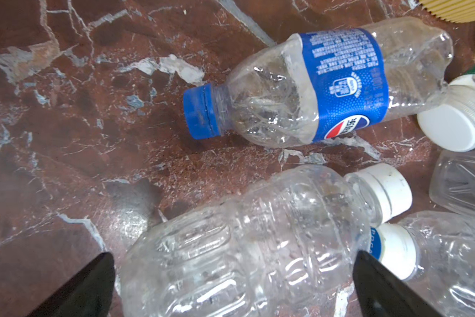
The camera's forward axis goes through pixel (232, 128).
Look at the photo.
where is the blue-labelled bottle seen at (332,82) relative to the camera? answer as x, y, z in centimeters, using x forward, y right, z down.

(13.0, 5.4, -2.4)

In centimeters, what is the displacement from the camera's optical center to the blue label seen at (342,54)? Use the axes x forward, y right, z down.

(13.3, 6.1, -3.9)

